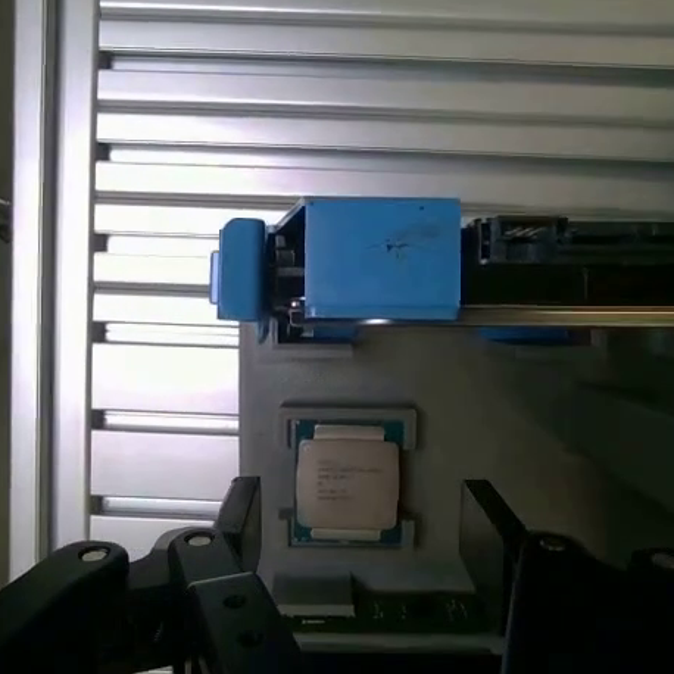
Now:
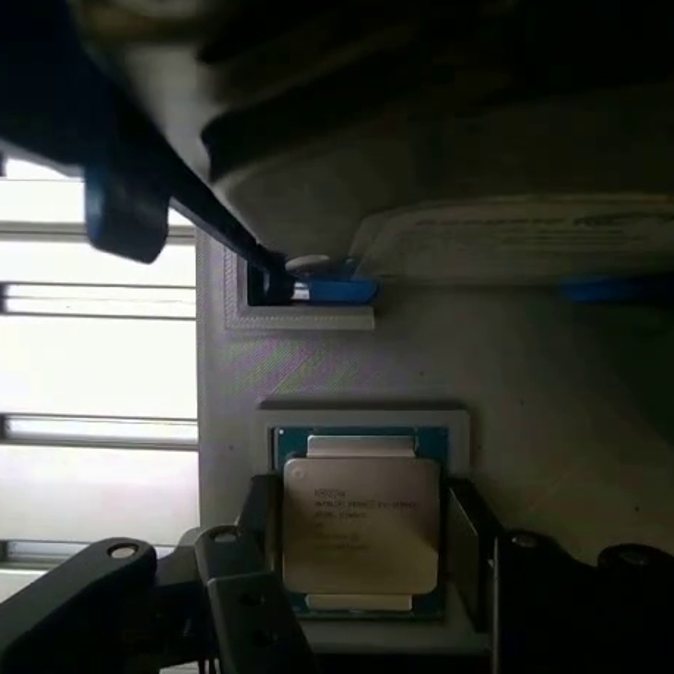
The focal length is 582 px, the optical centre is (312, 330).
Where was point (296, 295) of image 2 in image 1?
[304, 334]
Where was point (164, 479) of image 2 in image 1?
[213, 454]
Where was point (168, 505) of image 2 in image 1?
[216, 473]
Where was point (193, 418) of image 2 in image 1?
[234, 413]
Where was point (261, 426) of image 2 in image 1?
[281, 418]
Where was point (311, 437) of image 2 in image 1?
[317, 426]
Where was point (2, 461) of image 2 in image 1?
[105, 441]
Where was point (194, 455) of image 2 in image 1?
[235, 438]
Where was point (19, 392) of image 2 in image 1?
[118, 395]
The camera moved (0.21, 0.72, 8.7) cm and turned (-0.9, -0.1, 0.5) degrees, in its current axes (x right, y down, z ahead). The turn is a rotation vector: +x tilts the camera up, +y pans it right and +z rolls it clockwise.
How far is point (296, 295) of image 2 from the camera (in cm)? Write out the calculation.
Match in image 1: (304, 334)
Lens distortion: small
Without the rotation = (304, 334) rotated by (0.9, 0.1, -0.5) degrees = (305, 325)
Parallax in y = 325 − 295 = 30 px
Pixels from centre = 325 − 330 = -5 px
Depth = (focal length × move down − pixels from centre × move ahead) / parallax = (582 × 0.72 − (-5) × 8.7) / 30 = (419.04 − (-43.5)) / 30 = 462.54 / 30 = 15.4 cm
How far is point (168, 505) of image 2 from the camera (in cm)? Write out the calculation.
Match in image 1: (216, 473)
Lens distortion: small
Without the rotation = (216, 473) rotated by (0.9, 0.1, -0.5) degrees = (219, 464)
Parallax in x = 219 − 168 = 51 px
Pixels from centre = 219 − 312 = -93 px
Depth = (focal length × move right − pixels from centre × move ahead) / parallax = (582 × 0.21 − (-93) × 8.7) / 51 = (122.22 − (-809.1)) / 51 = 931.32 / 51 = 18.3 cm
